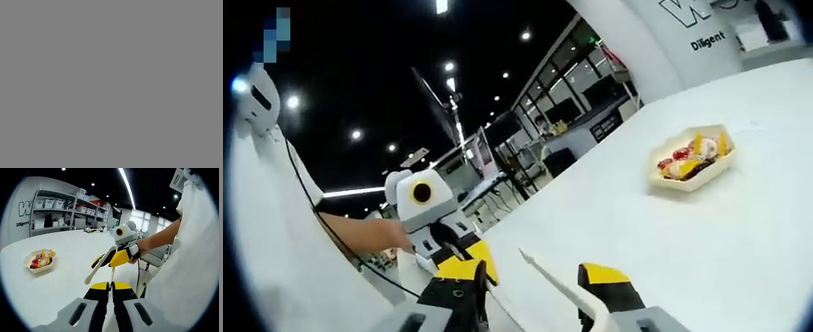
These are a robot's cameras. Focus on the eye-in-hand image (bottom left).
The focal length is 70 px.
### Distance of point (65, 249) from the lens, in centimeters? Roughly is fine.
45cm

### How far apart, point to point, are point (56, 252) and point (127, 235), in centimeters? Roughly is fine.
44cm

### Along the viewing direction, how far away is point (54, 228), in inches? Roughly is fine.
64in

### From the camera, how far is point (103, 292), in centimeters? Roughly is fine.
8cm

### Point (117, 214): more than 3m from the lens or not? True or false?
false

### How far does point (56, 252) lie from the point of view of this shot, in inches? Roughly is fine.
15in

